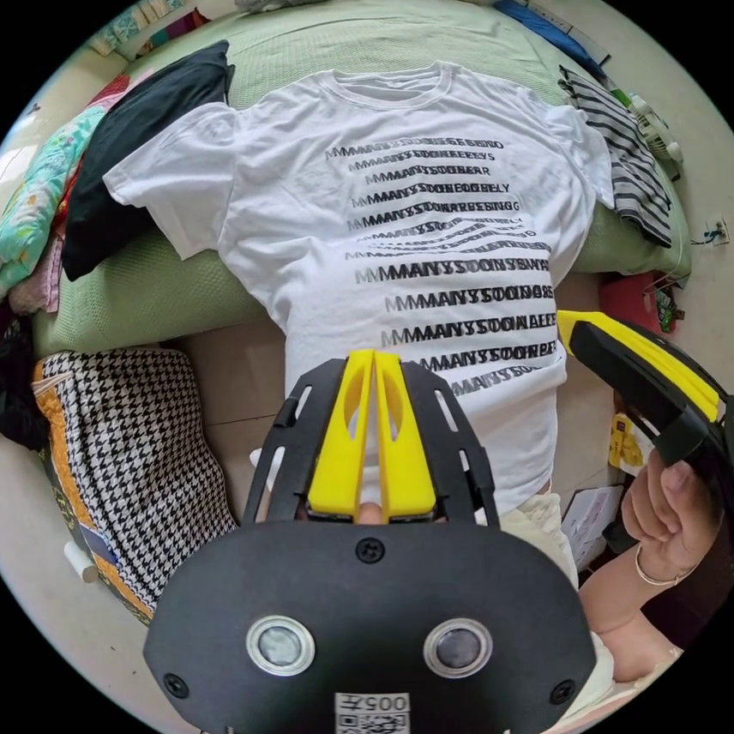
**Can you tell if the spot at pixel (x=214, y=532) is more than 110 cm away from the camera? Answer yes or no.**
no

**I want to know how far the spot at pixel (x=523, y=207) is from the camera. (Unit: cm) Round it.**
29 cm, roughly.

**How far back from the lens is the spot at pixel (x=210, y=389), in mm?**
It's about 840 mm away.

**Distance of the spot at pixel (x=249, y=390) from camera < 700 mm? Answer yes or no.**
no

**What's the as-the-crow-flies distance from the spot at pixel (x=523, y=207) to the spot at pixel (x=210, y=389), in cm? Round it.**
Looks like 109 cm.

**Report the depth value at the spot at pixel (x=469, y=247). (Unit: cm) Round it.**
The camera is 25 cm from the spot at pixel (x=469, y=247).

